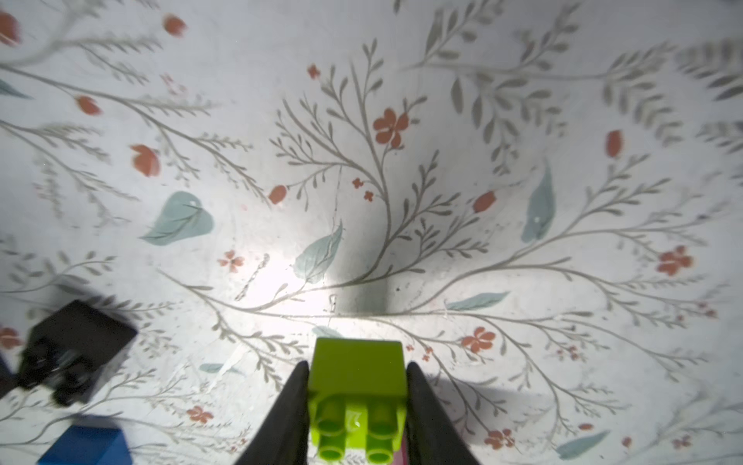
The lime green square lego brick at column 357, row 367 — real length? (Unit: centimeters) Number only.
3.1
Looking at the lime green square lego brick at column 357, row 367, how wide is it? (Unit: centimeters) Number only.
1.8
Find the depth of the lime green square lego brick at column 357, row 367. (Unit: centimeters) Number only.
8.8
